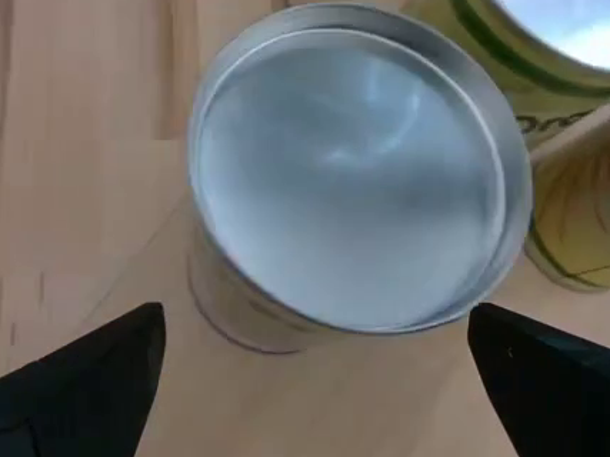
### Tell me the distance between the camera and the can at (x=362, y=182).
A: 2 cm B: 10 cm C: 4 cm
B

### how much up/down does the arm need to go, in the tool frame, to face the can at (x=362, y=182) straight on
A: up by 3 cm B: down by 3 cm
A

